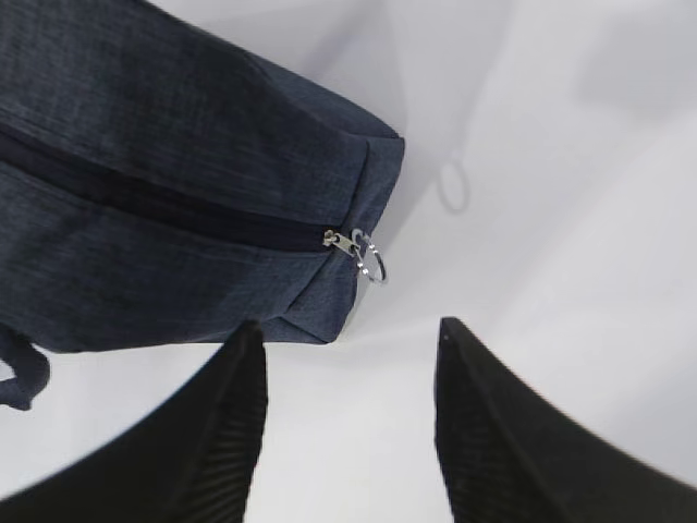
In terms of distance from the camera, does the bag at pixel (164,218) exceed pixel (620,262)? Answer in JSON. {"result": false}
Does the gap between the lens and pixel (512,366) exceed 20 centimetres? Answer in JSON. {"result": true}
